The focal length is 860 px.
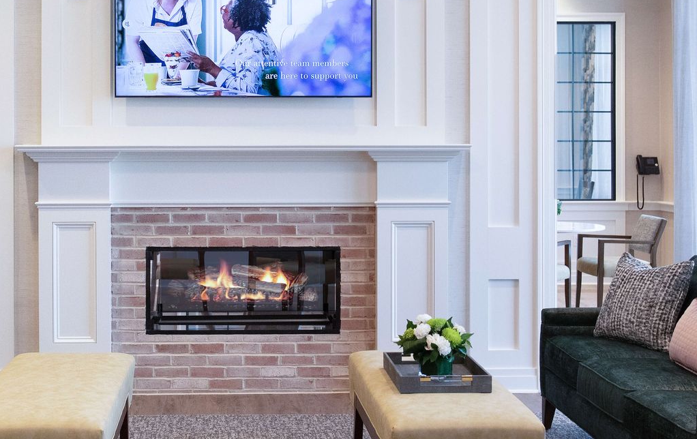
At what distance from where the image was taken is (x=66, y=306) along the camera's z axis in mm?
4139

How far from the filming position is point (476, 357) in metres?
4.43

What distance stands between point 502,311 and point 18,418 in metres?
2.65

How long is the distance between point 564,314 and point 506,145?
0.94 m

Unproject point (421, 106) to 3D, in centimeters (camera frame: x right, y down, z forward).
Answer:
(35, -57, 434)

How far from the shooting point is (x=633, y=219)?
7424 millimetres

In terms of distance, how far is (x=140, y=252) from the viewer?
4.26 meters

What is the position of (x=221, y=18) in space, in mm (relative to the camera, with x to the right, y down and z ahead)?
(-619, -984, 4136)

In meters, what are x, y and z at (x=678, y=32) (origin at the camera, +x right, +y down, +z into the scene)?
(2.48, -1.43, 6.85)

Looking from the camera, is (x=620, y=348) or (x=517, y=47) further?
(x=517, y=47)

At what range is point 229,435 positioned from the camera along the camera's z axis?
3674mm

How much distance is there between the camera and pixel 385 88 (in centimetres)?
430

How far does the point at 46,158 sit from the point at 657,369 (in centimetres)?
279

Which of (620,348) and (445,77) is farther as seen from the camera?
(445,77)

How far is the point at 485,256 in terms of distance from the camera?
4432 mm

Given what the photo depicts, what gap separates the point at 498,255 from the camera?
4.44m

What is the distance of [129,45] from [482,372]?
2286 millimetres

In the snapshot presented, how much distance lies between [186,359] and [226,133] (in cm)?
116

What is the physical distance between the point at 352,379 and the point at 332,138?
1297 mm

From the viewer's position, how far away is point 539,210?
4.43 meters
